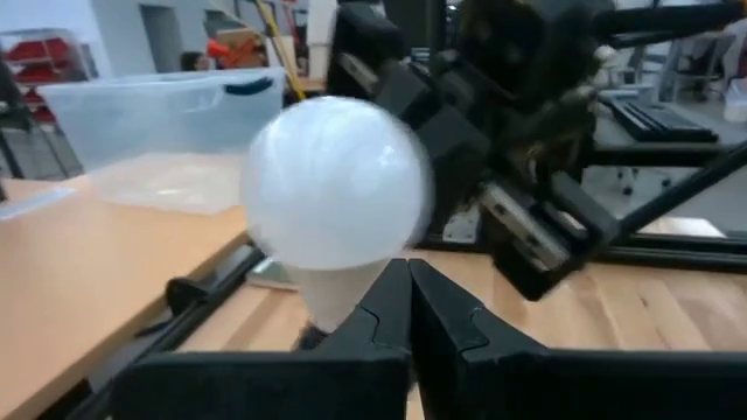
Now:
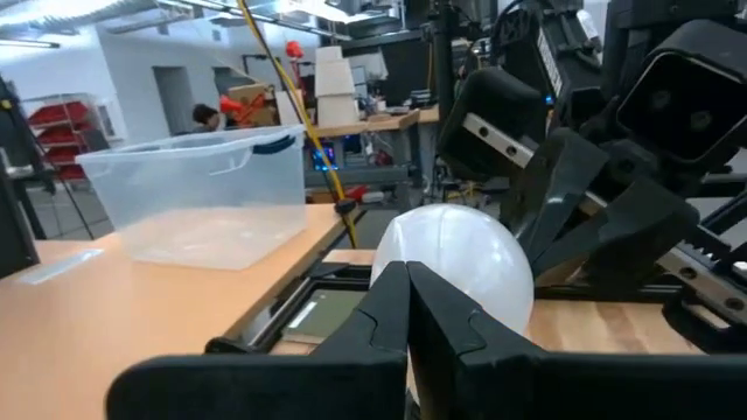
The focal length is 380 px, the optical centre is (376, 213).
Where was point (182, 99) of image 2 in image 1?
[171, 43]
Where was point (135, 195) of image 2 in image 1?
[104, 133]
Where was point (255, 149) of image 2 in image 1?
[227, 89]
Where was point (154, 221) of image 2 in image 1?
[124, 161]
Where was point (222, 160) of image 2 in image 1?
[191, 98]
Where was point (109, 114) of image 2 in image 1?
[92, 54]
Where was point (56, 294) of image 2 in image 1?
[22, 231]
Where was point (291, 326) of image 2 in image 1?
[255, 270]
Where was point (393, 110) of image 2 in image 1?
hidden
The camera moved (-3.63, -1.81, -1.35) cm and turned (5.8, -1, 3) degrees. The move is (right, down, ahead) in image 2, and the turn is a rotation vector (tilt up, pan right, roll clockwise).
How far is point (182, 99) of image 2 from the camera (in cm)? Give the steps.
Match in image 1: (171, 43)
Lens distortion: small
Without the rotation = (171, 43) rotated by (-5.8, 1, -3) degrees = (180, 99)
Disparity in x = 180 - 182 = -2 px, too small to triangulate
Depth ≈ 566.3 cm
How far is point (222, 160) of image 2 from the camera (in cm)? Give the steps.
Match in image 1: (191, 98)
Lens distortion: small
Without the rotation = (191, 98) rotated by (-5.8, 1, -3) degrees = (199, 149)
Disparity in x = 199 - 222 = -23 px
Pixels from centre = 199 - 376 = -177 px
Depth = (focal length × move right - pixels from centre × move ahead) / disparity = (380 × (-3.63) - (-177) × (-1.35)) / (-23) = (-1379.4 - 238.95) / (-23) = -1618.35 / (-23) = 70.4 cm
